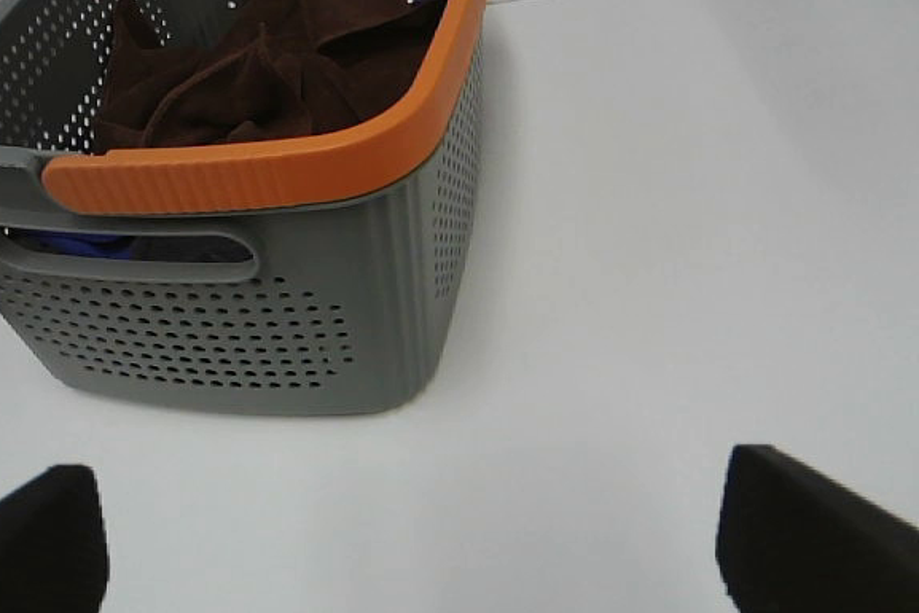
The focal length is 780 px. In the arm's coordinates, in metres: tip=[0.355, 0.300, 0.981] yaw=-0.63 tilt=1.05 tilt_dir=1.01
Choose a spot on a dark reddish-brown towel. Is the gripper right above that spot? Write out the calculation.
Dark reddish-brown towel: pixel (258, 51)
Where the gripper would land: below the image
Offset right in the image ≈ -0.094 m
Offset up in the image ≈ 0.331 m
Image right, in the arm's axes = (cos(yaw), sin(yaw)) = (cos(-0.63), sin(-0.63)) = (0.808, -0.589)
Image up, in the arm's axes = (-sin(yaw), cos(yaw)) = (0.589, 0.808)
Move = offset right × image right + offset up × image up = -0.094 × (0.808, -0.589) + 0.331 × (0.589, 0.808) = (0.119, 0.323) m
Goal = tip + move = (0.355, 0.300) + (0.119, 0.323) = (0.474, 0.623) m
Distance to move = √(0.119² + 0.323²) = 0.344 m
Lined up (within 0.02 m)? 0.344 ≥ 0.02, so no
